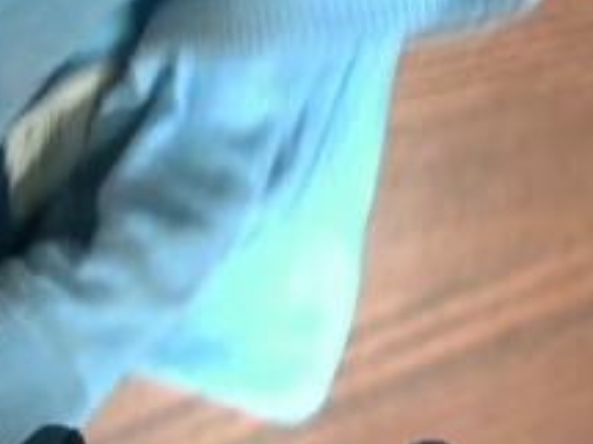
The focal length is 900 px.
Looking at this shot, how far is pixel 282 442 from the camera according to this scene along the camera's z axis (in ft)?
0.893

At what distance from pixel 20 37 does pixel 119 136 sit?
0.027 m

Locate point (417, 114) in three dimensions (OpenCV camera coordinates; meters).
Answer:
(0.030, -0.027, 0.222)

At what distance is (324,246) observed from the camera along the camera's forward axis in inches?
8.08

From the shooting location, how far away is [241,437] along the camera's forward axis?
0.877ft

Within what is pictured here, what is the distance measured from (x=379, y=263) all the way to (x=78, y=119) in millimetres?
99

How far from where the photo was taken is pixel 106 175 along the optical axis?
0.586 ft

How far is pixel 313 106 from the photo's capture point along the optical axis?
18.4 centimetres

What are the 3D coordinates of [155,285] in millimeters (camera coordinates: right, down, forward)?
(-29, 13, 185)

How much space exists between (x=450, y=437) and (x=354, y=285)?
94 millimetres

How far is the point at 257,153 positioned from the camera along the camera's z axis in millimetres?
184

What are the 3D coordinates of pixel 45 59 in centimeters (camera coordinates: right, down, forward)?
(-4.8, -3.1, 16.6)

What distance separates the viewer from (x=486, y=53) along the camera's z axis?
217 mm

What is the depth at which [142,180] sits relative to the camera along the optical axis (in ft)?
0.586

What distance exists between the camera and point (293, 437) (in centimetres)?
27.2
